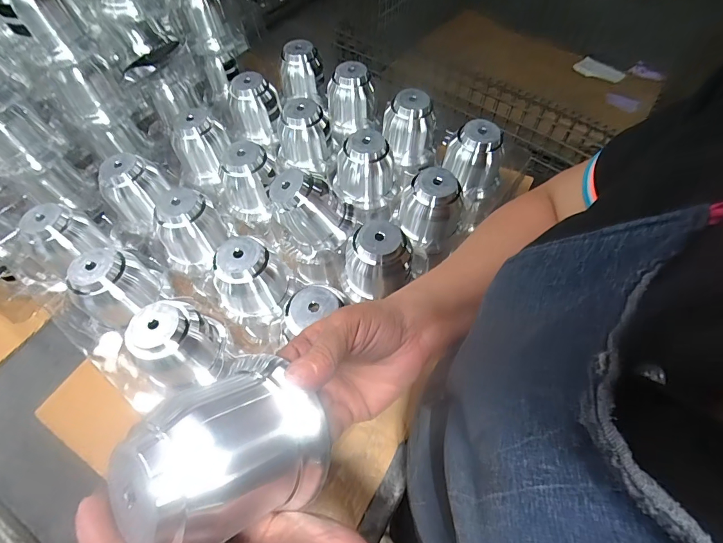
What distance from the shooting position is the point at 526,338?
0.201 meters

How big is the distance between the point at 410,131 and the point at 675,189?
0.390 m

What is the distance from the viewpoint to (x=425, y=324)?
0.263 meters

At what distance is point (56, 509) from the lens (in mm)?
426

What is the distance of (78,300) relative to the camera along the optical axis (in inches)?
15.45

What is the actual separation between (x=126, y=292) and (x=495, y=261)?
0.386 m

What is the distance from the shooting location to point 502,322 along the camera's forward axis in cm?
21.7

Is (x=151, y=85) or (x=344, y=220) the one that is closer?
(x=344, y=220)

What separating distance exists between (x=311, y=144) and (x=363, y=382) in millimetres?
398

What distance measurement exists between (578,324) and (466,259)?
0.442 ft

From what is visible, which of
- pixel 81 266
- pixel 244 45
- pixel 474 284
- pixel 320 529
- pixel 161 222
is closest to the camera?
pixel 320 529

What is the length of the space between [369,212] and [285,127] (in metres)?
0.166

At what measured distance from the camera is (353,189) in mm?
521

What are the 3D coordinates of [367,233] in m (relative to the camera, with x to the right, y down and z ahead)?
(0.006, -0.041, 0.411)

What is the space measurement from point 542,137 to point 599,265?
4.864 ft

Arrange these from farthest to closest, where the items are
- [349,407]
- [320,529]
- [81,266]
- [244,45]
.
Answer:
[244,45] → [81,266] → [349,407] → [320,529]

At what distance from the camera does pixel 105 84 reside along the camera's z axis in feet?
1.691

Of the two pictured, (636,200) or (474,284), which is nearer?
(636,200)

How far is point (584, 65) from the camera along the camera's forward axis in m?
2.253

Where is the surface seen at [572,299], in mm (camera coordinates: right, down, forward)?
(104, 14, 190)

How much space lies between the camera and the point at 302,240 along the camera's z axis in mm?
472

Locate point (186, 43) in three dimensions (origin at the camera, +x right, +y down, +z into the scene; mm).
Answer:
(-277, -362, 604)

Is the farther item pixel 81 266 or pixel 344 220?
pixel 344 220
